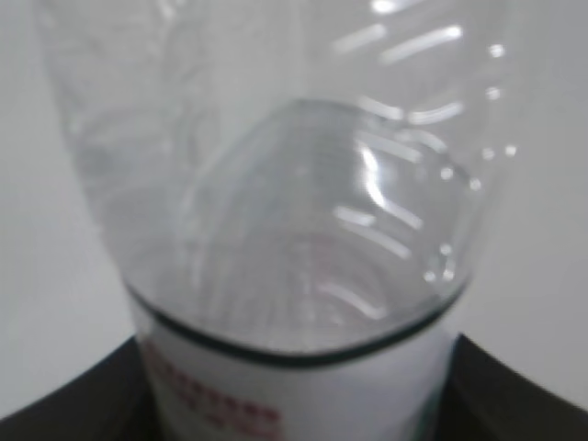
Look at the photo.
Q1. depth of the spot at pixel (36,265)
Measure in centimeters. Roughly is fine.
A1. 30 cm

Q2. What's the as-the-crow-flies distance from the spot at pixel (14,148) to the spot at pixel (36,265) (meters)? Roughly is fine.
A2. 0.08 m

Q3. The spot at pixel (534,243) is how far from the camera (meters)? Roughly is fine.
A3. 0.31 m

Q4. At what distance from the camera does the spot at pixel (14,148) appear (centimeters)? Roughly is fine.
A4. 28 cm

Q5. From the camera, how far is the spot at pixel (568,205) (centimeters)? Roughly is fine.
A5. 31 cm

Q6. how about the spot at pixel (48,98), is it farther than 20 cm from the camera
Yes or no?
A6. Yes

